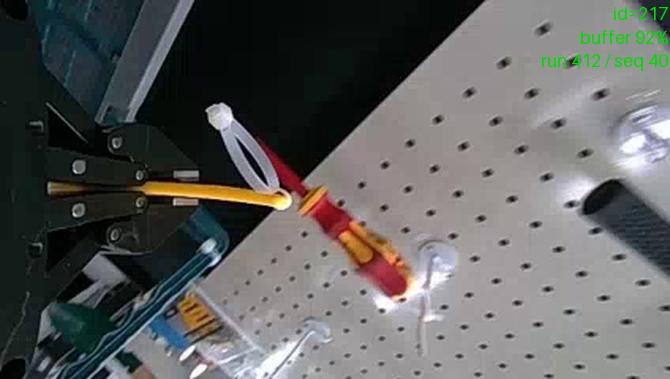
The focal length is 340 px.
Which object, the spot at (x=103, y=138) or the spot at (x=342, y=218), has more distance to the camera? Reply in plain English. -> The spot at (x=342, y=218) is farther.
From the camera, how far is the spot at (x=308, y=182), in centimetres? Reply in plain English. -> I'd say 34.4 centimeters.
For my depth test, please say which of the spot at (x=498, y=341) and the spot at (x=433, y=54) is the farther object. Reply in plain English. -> The spot at (x=498, y=341) is the farther one.
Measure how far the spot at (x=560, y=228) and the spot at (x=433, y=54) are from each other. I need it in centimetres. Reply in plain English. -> Close to 17.7 centimeters.
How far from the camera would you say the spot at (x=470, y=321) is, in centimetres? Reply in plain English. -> It's roughly 34.8 centimeters from the lens.
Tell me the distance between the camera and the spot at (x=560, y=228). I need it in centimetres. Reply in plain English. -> Its depth is about 28.2 centimeters.
